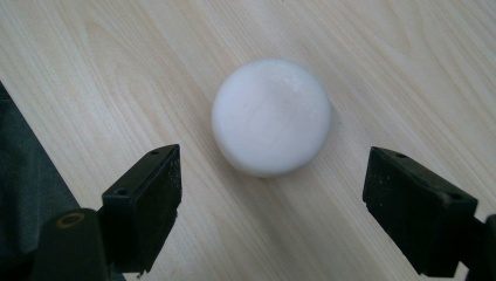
The round white soap-like puck has a depth from the camera of 0.131 meters.
To fit around the round white soap-like puck, the fingers should spread 0.063 meters.
